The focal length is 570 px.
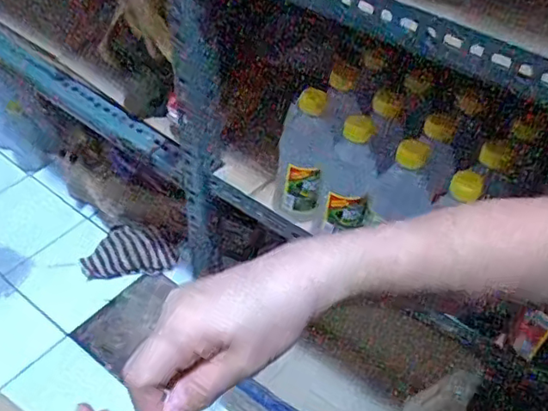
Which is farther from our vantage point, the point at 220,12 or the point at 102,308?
the point at 102,308

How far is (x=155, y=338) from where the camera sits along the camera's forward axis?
0.982ft

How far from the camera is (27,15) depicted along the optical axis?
91.7cm

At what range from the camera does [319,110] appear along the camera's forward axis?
23.88 inches

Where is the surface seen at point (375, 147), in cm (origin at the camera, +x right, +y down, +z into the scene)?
(10.7, -6.1, 59.5)

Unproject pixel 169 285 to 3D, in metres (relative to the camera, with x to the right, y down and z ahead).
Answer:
(-0.208, 0.158, 1.132)

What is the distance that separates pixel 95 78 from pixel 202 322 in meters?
0.74

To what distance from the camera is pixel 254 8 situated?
1.795 ft

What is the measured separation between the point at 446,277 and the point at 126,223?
0.94 meters

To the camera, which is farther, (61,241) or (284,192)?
(61,241)

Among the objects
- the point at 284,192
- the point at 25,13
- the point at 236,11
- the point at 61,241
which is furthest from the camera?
the point at 61,241

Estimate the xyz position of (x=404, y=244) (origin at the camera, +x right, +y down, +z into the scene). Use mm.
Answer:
(84, 25, 360)

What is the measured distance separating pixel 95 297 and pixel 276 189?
53.8 cm

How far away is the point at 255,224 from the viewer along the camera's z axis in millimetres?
783

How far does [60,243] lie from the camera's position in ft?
3.92

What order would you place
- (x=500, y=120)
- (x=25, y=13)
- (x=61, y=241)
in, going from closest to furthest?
1. (x=500, y=120)
2. (x=25, y=13)
3. (x=61, y=241)

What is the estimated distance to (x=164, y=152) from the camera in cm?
83.3

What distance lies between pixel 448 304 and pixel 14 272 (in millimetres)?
1016

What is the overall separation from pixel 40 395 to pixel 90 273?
236mm

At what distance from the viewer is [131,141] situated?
0.85 m

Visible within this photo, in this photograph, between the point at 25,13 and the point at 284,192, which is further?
the point at 25,13

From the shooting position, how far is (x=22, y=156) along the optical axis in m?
1.30

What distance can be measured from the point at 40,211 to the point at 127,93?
0.49m
